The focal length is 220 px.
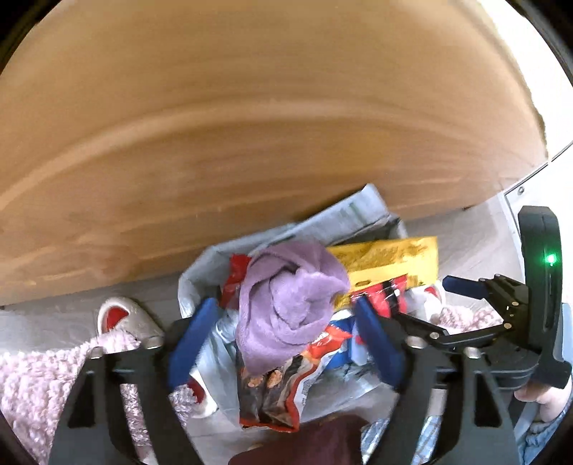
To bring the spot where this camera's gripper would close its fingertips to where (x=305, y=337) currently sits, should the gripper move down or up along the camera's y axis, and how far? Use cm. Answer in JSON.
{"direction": "down", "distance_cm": 5.0}

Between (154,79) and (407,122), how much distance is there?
12.9cm

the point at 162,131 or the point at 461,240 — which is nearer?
the point at 162,131

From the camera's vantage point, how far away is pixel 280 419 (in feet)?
0.51

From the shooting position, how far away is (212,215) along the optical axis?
0.511 feet

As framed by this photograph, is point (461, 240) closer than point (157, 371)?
No

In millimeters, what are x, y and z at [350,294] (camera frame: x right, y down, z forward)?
(72, 58, 229)

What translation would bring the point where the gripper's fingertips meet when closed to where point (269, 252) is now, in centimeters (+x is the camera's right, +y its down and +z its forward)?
(-1.3, -2.5, 6.9)

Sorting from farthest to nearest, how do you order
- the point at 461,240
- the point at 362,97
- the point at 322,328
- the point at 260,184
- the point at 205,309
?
the point at 461,240 > the point at 322,328 > the point at 260,184 > the point at 205,309 > the point at 362,97

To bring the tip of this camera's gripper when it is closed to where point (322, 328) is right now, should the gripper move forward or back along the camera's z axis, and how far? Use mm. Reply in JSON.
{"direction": "forward", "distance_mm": 66}

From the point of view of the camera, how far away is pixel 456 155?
151mm

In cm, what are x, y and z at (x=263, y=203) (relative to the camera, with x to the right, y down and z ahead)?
(-1.5, -2.8, 16.1)

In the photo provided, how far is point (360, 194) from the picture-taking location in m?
0.18

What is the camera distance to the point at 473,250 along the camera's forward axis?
529mm

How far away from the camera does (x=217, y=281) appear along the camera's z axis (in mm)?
223

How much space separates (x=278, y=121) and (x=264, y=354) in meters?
0.17

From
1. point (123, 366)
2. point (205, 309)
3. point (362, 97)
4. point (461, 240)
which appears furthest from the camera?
point (461, 240)

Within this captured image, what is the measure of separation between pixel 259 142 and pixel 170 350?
3.98 inches

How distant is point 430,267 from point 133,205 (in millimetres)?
298

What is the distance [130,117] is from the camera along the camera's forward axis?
0.06 m

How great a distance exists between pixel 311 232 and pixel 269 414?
18.1 cm

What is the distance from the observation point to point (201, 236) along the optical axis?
0.18m

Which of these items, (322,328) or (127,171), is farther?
(322,328)

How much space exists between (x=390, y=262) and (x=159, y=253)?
24.4 centimetres

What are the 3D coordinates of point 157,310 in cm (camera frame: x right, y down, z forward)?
(-21.7, 11.8, 32.1)

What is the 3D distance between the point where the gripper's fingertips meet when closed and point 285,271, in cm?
6.4

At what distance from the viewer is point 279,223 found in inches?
8.07
